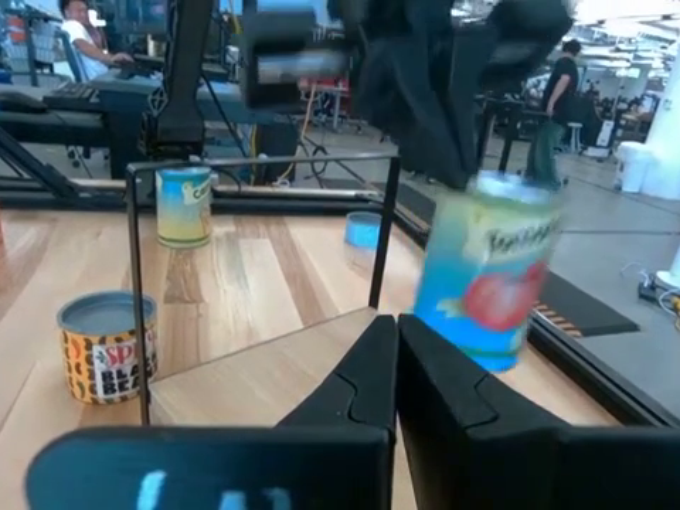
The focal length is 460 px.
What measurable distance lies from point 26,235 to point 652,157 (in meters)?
5.673

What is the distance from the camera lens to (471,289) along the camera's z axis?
0.783 feet

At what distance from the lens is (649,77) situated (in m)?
4.723

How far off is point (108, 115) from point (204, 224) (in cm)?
64.7

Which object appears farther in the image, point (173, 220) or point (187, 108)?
point (187, 108)

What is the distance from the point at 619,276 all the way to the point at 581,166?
2691 millimetres

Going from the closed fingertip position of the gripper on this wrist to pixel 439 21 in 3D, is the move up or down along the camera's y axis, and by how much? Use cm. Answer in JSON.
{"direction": "up", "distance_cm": 14.4}

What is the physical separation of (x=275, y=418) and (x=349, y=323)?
124 millimetres

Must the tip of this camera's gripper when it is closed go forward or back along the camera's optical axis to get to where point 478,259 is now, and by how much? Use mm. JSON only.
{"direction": "forward", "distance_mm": 124}

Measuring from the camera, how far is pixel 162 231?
22.87 inches

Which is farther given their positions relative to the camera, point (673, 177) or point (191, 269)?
point (673, 177)

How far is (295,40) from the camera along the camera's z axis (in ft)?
0.761

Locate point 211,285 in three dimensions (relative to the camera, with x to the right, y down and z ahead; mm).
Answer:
(-140, 34, 507)

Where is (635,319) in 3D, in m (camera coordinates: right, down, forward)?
(1.704, 0.372, 2.585)

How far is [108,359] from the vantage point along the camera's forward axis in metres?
0.306

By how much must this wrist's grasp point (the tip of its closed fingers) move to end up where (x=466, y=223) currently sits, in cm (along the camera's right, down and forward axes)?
(5.1, -3.6, 12.3)

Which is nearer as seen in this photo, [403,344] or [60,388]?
[403,344]

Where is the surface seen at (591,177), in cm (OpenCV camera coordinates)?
(301.7, -92.5, 541.7)

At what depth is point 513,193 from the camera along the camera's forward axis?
0.728 feet

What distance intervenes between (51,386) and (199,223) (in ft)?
0.939

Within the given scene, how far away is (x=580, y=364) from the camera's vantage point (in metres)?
0.409

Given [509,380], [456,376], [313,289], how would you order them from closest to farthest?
1. [456,376]
2. [509,380]
3. [313,289]

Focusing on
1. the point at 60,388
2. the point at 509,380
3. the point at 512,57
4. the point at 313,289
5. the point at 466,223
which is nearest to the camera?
the point at 466,223

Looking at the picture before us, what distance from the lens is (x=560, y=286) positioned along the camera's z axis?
2902mm

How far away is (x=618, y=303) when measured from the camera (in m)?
2.743

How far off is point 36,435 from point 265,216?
0.504 meters

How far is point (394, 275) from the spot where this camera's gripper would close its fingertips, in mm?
480
